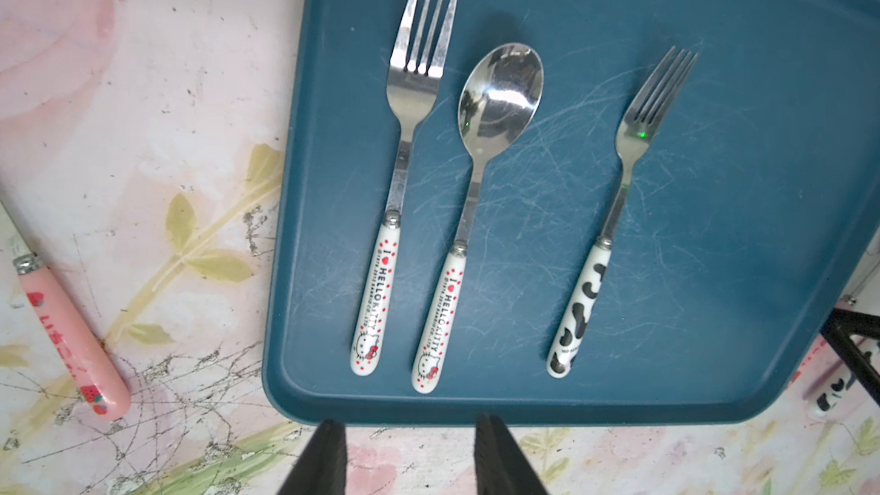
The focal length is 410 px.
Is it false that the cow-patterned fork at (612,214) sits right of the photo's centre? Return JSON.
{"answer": "no"}
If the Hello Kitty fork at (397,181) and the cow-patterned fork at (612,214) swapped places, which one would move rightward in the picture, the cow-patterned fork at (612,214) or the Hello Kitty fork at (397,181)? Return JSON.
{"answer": "the Hello Kitty fork"}
